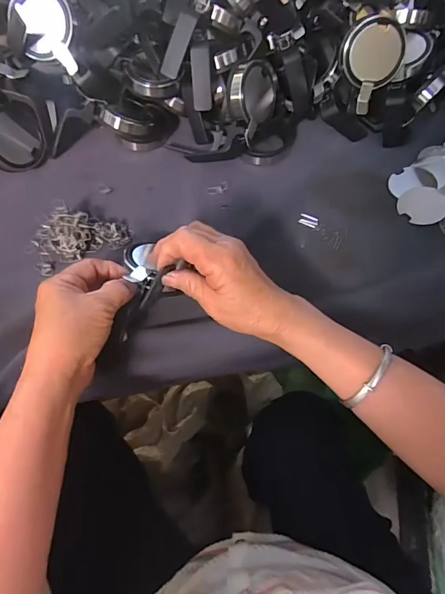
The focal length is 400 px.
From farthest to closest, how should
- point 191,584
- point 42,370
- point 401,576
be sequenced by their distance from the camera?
point 401,576
point 191,584
point 42,370

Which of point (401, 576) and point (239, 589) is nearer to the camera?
point (239, 589)

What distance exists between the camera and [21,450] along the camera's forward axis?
0.257m

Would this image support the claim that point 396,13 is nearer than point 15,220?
No

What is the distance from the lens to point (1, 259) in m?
0.419

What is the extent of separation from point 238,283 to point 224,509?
46.0 centimetres

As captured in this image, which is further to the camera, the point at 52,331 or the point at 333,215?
the point at 333,215

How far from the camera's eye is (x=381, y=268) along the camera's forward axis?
42.8 cm

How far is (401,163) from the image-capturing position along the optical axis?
51.4 cm

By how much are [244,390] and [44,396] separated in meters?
0.470

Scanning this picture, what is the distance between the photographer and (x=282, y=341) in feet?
1.097

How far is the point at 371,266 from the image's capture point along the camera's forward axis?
1.404 feet

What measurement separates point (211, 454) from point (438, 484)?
0.416 metres

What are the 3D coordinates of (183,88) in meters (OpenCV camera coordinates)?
(-0.046, -0.246, 0.468)

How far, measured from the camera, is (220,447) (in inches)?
26.22

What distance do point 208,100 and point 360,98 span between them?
0.584ft

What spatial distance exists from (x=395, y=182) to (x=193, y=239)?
1.033 feet

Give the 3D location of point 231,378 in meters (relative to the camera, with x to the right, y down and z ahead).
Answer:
(0.017, 0.144, 0.702)

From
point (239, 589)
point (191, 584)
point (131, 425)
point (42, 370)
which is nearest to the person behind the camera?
point (42, 370)

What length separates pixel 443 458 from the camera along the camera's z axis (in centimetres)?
29.9

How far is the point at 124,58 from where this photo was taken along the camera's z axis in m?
0.468

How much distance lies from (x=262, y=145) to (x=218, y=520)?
0.552 meters

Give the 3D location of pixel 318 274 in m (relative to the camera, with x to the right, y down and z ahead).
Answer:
(0.104, -0.024, 0.428)
